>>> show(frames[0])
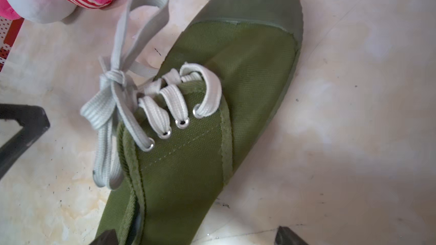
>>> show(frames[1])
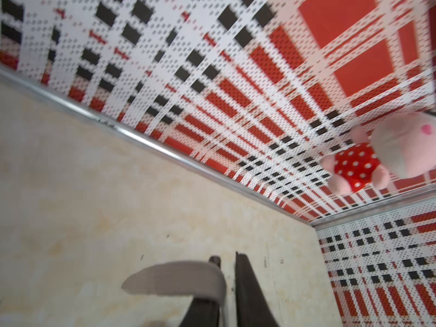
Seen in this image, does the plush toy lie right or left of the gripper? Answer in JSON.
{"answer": "right"}

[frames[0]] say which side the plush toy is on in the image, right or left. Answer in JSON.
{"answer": "left"}

